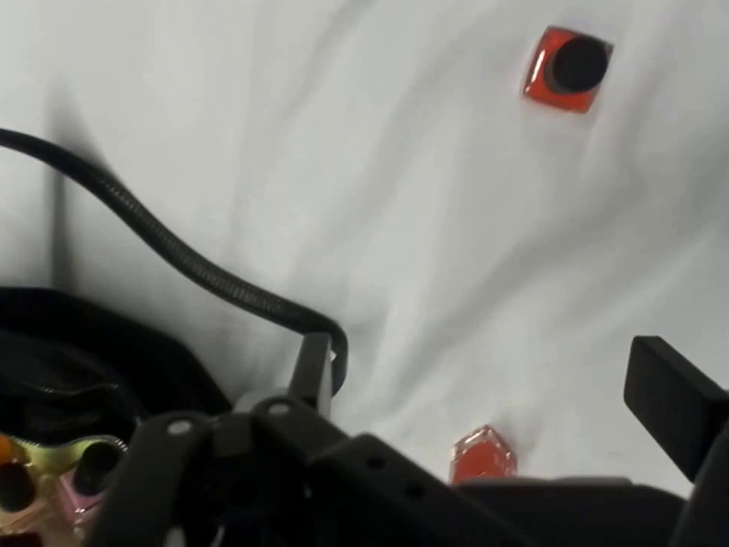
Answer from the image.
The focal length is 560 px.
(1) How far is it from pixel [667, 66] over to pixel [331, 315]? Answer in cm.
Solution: 20
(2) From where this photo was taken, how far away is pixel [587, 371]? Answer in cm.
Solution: 29
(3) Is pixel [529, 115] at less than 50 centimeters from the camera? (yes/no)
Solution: yes
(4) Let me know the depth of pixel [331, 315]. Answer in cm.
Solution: 31
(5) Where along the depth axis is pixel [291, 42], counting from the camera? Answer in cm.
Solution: 28
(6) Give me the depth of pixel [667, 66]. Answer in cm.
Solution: 24
